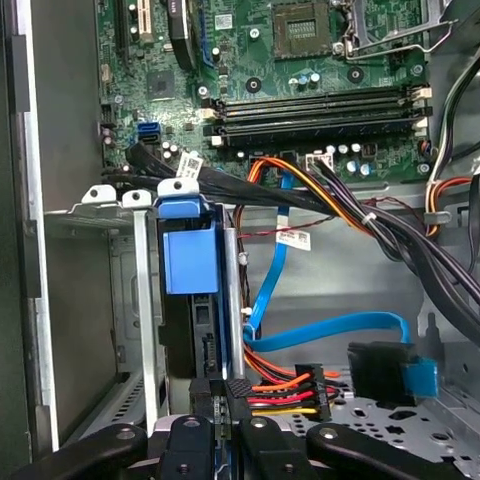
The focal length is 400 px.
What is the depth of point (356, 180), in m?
0.296
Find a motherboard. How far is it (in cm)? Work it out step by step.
Pixel: (233, 82)
Opposite edges: (100, 91), (429, 91)
Span in pixels = 429 − 100 = 329 px
Real span ≈ 24.1 cm
Depth = focal length × real span ÷ span in pixels = 400 × 24.1 ÷ 329 = 29.3 cm
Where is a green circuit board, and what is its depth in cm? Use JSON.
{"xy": [147, 89], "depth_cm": 31.0}
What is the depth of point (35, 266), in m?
0.162
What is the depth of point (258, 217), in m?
0.318
